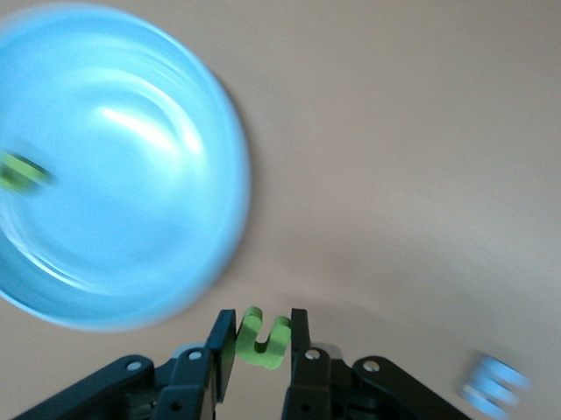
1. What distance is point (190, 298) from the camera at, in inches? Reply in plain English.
Point (190, 298) is at a depth of 9.5 inches.
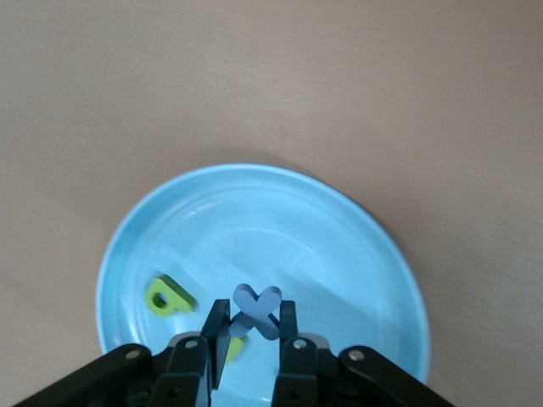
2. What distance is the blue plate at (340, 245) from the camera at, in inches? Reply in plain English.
The blue plate at (340, 245) is at a depth of 7.5 inches.
